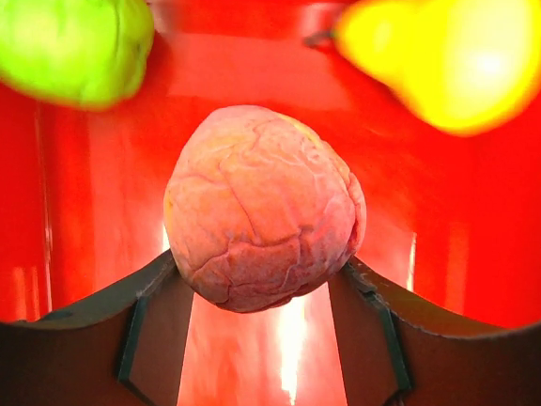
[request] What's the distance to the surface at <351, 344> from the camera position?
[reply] 107 mm.
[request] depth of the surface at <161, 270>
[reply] 107 mm.
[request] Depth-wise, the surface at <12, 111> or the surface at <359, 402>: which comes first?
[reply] The surface at <359, 402>.
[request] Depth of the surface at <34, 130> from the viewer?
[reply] 201 mm.
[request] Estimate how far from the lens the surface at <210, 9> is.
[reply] 211 mm.
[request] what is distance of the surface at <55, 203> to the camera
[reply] 214 mm.
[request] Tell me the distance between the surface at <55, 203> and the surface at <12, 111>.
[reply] 57 mm.
